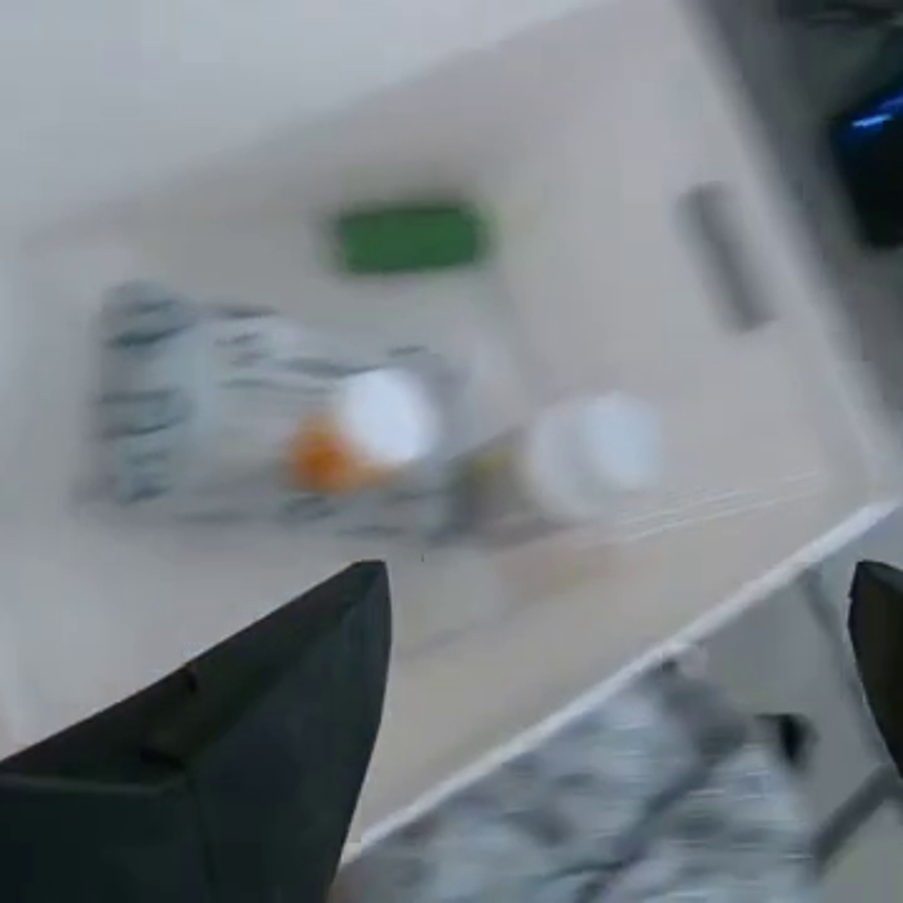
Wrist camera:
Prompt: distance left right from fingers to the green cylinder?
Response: 0.103m to the left

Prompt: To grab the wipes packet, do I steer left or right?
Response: left

